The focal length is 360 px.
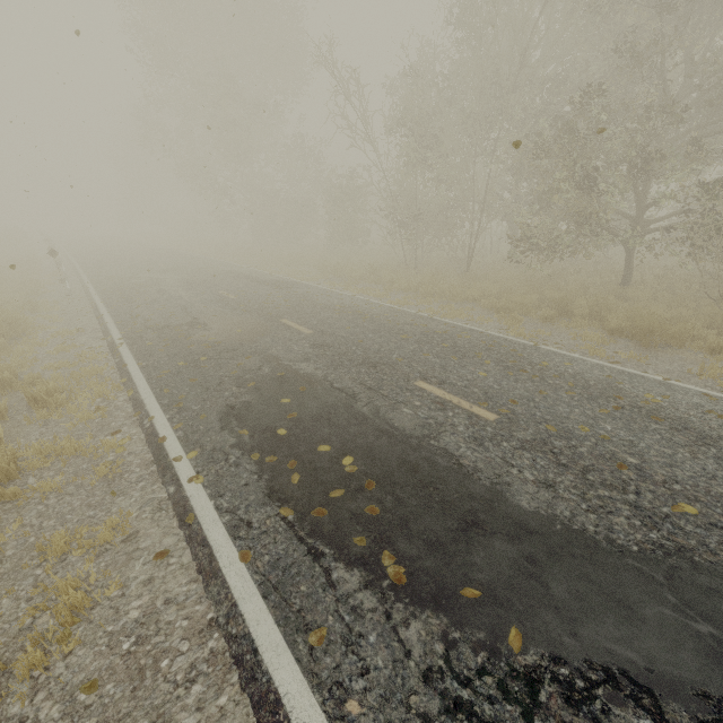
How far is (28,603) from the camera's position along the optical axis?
9.85 feet

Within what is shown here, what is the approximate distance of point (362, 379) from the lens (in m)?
6.25

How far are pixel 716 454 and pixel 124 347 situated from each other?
10.5 meters

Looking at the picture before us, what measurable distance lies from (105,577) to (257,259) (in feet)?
74.6

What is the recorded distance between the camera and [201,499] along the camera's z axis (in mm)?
3840

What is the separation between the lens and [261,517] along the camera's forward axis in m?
3.57

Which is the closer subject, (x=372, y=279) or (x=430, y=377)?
(x=430, y=377)

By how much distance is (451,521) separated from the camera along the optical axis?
3414 millimetres

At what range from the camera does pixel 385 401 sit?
5508 mm

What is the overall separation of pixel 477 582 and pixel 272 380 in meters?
4.48

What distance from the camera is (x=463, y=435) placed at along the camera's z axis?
4652mm

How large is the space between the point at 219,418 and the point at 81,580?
2383mm

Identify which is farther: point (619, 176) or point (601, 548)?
point (619, 176)

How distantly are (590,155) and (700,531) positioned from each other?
1270 cm

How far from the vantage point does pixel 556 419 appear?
4969 millimetres

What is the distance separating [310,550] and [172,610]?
1151 mm

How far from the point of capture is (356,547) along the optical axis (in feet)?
10.5

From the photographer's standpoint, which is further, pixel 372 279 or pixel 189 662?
pixel 372 279

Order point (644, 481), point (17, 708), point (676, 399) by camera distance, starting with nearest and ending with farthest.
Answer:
point (17, 708) → point (644, 481) → point (676, 399)

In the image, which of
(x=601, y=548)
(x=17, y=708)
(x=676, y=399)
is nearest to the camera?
(x=17, y=708)

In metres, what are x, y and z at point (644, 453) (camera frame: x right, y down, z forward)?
(3.34, 1.09, 4.26)

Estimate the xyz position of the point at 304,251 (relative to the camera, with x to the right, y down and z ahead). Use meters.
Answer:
(-4.12, -7.95, 26.09)
